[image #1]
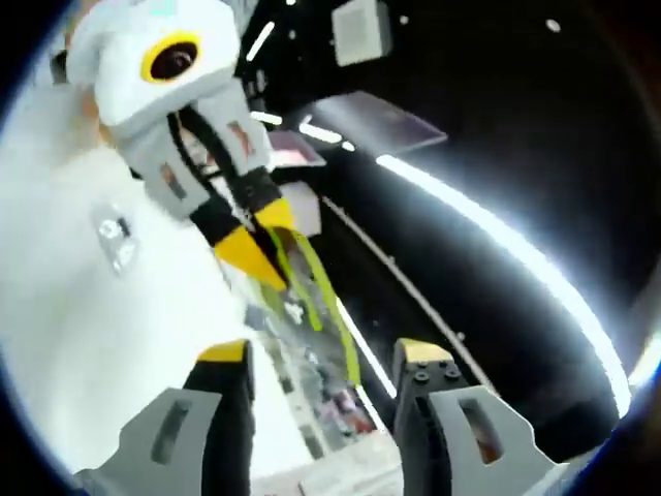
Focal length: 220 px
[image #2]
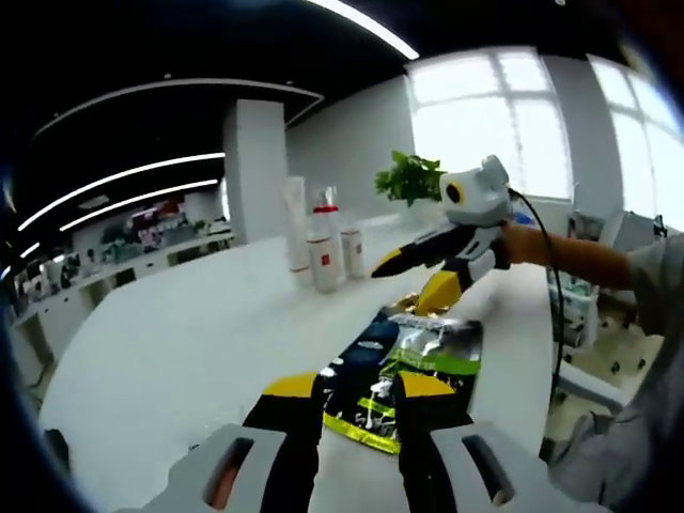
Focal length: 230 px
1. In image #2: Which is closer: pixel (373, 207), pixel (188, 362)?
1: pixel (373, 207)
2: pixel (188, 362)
2
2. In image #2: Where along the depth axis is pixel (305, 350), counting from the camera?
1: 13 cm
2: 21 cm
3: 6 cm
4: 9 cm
2
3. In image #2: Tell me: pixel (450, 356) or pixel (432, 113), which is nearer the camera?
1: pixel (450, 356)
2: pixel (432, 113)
1
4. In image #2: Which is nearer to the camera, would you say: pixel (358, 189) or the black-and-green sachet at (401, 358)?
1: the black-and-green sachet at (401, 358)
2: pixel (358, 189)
1
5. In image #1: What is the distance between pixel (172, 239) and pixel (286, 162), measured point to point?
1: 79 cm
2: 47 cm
2
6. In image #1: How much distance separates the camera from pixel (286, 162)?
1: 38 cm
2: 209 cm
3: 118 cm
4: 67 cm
4
